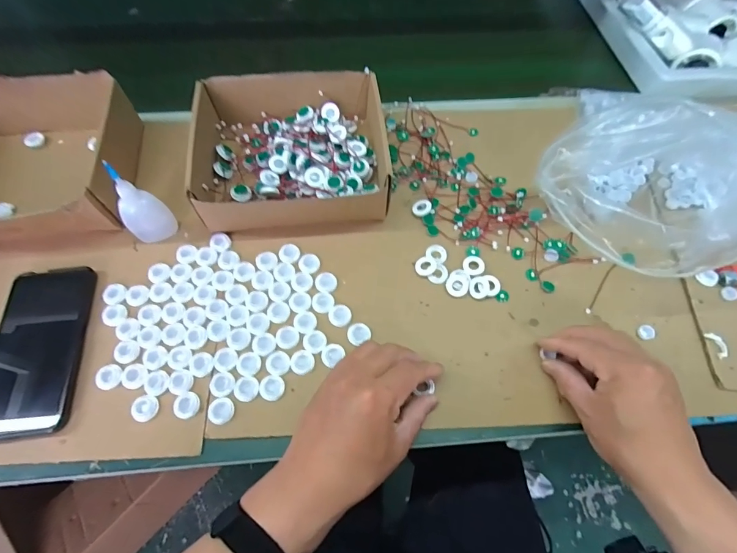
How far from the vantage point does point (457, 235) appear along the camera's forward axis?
0.448 metres

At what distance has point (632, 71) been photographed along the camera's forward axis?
58.8cm

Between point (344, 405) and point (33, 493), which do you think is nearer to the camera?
point (344, 405)

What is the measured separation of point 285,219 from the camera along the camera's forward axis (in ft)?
1.474

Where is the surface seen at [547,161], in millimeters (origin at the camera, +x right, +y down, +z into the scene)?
(190, -122, 416)

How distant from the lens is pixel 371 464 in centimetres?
29.5

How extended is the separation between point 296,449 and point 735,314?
45.6 centimetres

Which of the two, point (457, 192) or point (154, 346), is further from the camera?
point (457, 192)

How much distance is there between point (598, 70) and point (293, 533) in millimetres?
761

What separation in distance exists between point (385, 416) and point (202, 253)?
0.882 ft

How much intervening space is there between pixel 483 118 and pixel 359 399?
43.0 centimetres

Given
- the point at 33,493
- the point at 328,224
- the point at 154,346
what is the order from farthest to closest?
the point at 33,493 → the point at 328,224 → the point at 154,346

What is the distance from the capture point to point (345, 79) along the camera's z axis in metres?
0.476

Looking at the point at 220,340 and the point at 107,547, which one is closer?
the point at 220,340

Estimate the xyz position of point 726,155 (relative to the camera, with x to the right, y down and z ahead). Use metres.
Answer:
(0.416, -0.140, 0.455)

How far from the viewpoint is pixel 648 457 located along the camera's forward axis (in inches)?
11.34

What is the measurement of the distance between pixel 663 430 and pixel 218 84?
1.830ft

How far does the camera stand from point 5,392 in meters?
0.377

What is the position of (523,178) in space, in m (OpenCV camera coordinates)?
(0.193, -0.121, 0.487)

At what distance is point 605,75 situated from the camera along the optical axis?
62.3 centimetres

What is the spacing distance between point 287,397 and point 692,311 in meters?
0.422

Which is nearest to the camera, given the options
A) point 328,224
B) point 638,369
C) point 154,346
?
point 638,369

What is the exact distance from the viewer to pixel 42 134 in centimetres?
49.0
